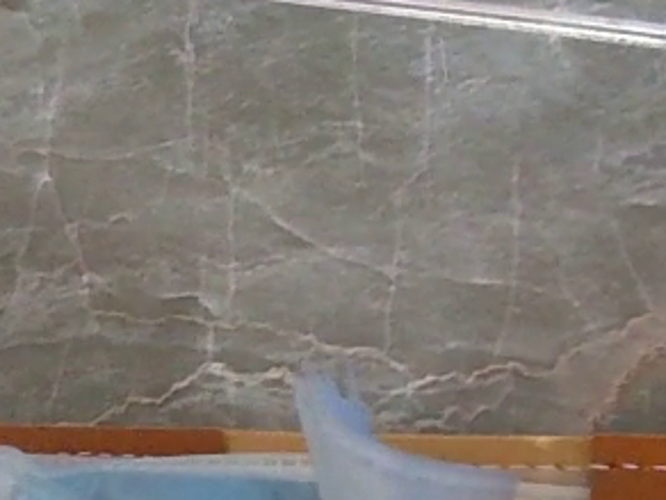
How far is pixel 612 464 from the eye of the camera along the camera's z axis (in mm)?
93

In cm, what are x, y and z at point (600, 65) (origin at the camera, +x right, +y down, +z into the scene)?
(3.2, -2.2, 10.7)

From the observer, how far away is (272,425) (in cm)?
10.9

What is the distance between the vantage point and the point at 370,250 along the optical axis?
11.1cm

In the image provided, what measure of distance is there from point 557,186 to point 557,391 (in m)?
0.024

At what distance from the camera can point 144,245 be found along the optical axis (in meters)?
0.122

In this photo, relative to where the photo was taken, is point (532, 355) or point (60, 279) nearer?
point (532, 355)

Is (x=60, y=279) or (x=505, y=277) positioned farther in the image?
(x=60, y=279)

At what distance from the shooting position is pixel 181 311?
0.384 feet

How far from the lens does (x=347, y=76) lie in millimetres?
118

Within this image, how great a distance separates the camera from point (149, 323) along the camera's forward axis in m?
0.118

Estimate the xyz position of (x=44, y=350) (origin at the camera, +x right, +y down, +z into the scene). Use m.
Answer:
(-0.038, 0.014, 0.123)

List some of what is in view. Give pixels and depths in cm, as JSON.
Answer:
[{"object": "grey table", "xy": [21, 140], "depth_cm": 13.3}]

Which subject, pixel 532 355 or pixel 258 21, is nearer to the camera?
pixel 532 355

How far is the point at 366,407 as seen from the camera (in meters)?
0.105

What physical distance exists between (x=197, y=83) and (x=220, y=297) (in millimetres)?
30

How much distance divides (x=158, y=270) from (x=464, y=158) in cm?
4.3

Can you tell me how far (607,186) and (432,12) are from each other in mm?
32
